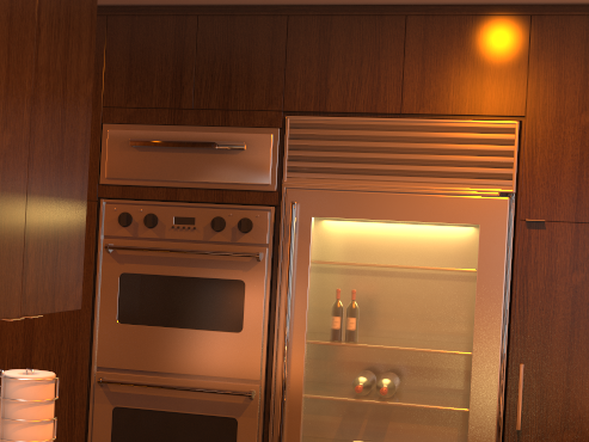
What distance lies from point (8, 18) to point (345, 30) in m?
2.00

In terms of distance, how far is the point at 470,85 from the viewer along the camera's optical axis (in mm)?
4237

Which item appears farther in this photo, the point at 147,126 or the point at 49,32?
the point at 147,126

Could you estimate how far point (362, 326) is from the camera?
4.27 m

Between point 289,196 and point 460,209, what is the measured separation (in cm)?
68

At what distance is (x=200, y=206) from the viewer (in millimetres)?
4388

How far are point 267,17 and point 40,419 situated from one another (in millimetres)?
2157

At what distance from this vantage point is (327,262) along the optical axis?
430 centimetres

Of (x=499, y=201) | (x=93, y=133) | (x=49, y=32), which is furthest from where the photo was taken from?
(x=93, y=133)

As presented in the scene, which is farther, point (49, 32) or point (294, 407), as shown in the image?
point (294, 407)

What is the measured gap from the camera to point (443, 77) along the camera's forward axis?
4251 mm

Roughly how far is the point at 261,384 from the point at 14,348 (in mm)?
1095

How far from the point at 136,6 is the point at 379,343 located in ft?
5.74

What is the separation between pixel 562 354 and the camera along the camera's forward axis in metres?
4.14

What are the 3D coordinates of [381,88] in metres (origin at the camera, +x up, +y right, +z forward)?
(0.53, 0.34, 4.29)

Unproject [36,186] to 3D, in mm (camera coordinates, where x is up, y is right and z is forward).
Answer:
(91, -685, 2772)

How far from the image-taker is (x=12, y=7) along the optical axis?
8.47ft

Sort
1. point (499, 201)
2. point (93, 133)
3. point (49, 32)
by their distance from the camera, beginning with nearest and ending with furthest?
1. point (49, 32)
2. point (499, 201)
3. point (93, 133)

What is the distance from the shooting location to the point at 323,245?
4309 mm

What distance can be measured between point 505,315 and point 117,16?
202 centimetres

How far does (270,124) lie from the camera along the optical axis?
4.36m

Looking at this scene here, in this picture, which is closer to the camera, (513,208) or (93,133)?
(513,208)

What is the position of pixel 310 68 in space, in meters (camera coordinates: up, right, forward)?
(0.62, 0.06, 4.34)
